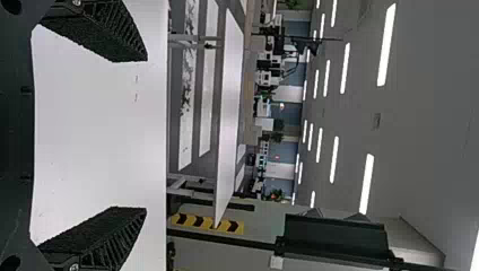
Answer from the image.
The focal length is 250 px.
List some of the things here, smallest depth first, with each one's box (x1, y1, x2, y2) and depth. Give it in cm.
1. white table: [31, 0, 168, 271]; 40.7 cm
2. white table: [215, 10, 244, 226]; 142.5 cm
3. yellow black striped barrier: [172, 213, 244, 235]; 259.8 cm
4. ceiling light: [377, 3, 397, 87]; 388.5 cm
5. ceiling light: [359, 154, 375, 215]; 416.1 cm
6. ceiling light: [340, 43, 350, 94]; 636.2 cm
7. ceiling light: [330, 137, 339, 184]; 659.9 cm
8. green plant: [270, 132, 284, 143]; 1251.3 cm

